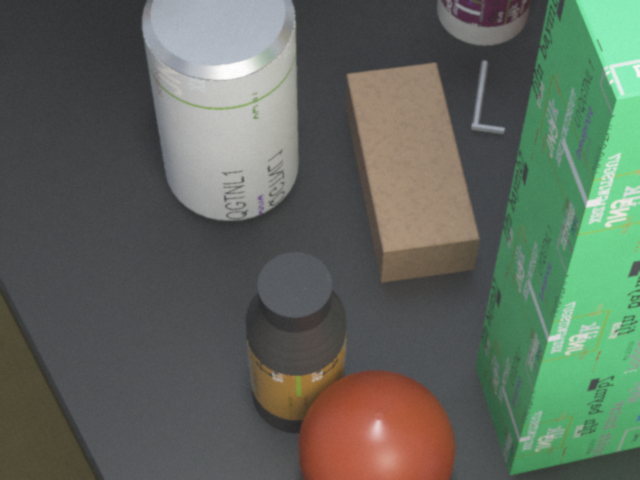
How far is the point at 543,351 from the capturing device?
56.5 cm

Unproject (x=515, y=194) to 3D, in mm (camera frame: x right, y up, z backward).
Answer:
(73, 17, -561)

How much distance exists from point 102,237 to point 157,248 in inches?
1.09

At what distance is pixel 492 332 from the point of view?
646 mm

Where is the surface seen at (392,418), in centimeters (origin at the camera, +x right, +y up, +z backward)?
(2.9, -7.2, -61.1)

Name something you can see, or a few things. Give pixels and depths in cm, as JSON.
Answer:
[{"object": "box", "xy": [411, 173], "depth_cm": 71.5}, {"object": "bottle", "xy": [294, 338], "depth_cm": 61.1}]

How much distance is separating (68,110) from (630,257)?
1.168 ft

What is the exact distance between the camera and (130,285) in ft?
2.357

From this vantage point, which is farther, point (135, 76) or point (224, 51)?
point (135, 76)

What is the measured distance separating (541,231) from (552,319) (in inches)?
1.31

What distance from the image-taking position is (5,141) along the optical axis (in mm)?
761

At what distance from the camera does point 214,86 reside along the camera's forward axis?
63.8 centimetres

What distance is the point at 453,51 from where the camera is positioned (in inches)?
31.12

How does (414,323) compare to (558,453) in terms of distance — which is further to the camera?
(414,323)

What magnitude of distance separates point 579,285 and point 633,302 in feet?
0.107

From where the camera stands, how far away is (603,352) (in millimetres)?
576

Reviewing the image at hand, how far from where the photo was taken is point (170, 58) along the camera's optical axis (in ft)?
2.090

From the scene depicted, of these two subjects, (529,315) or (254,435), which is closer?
(529,315)
